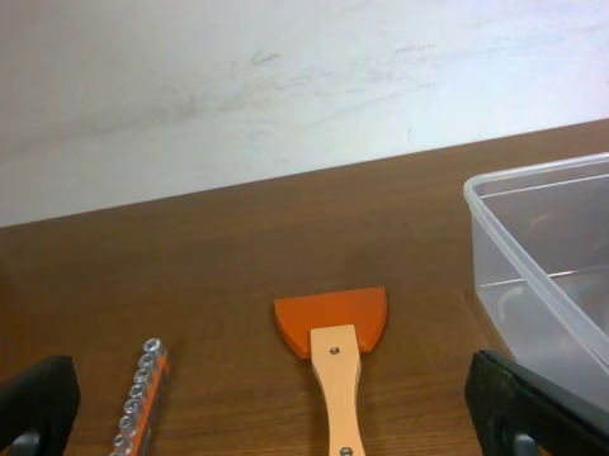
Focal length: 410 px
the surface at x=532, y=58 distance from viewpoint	56.5 centimetres.
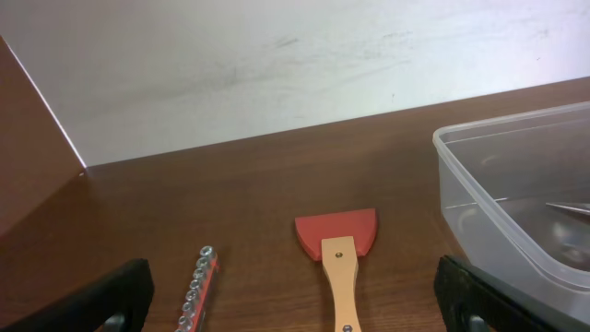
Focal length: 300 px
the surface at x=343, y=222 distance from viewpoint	34.6 centimetres.
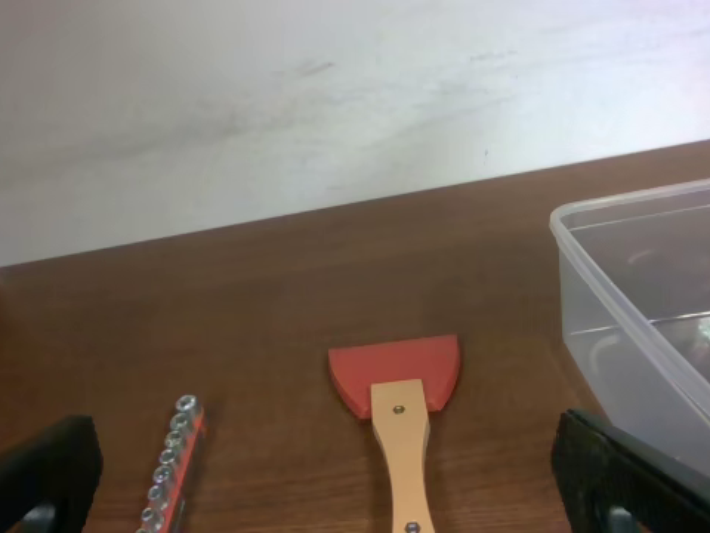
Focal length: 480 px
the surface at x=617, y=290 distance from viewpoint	22.7 centimetres.
